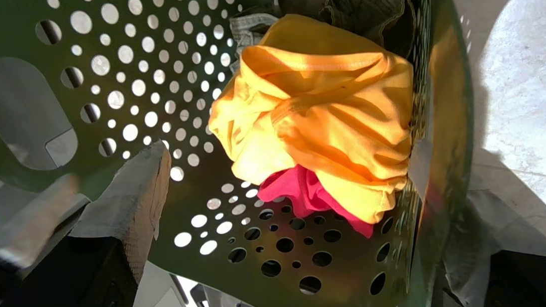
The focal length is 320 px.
What's the distance from my viewpoint to point (97, 157)?
(A) 13 inches
(B) 8 inches
(C) 5 inches
Answer: A
So how far away from us is point (125, 142) in this picture?
(A) 14 inches
(B) 23 inches
Answer: A
Would point (175, 198) be farther from the viewpoint than point (344, 47)?
(A) Yes
(B) No
Answer: A
Give me the direct distance from point (344, 47) to point (202, 127).
(A) 9 inches
(B) 5 inches
(C) 16 inches
Answer: A
Find the distance between point (125, 142) and point (8, 262).
(A) 6 inches
(B) 3 inches
Answer: A
Please tell me the depth of point (8, 262) as seen from the camera.
(A) 18 inches
(B) 9 inches
(C) 67 inches
(D) 35 inches
Answer: B
Along the viewing direction, how far away is point (210, 98)?
(A) 2 inches
(B) 17 inches
(C) 5 inches
(D) 9 inches
Answer: B
